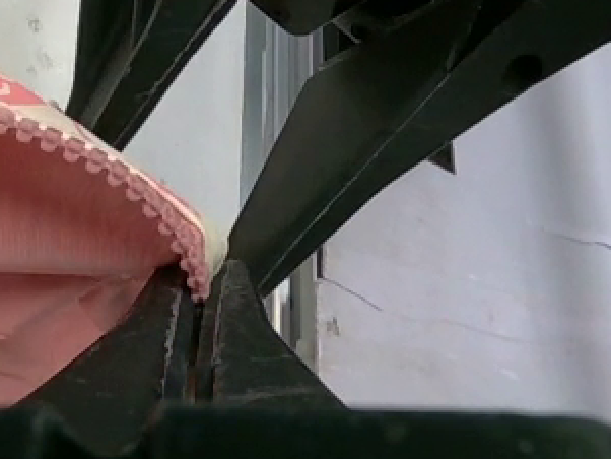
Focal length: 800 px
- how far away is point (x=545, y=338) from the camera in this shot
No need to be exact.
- 51 cm
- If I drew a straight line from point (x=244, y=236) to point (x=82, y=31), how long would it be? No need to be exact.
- 6 cm
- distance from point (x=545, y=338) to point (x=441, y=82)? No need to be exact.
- 39 cm
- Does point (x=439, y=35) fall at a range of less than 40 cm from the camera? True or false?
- true
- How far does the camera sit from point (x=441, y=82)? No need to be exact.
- 15 cm
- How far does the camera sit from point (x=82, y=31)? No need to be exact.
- 17 cm
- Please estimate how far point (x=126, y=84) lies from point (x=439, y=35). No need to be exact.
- 6 cm
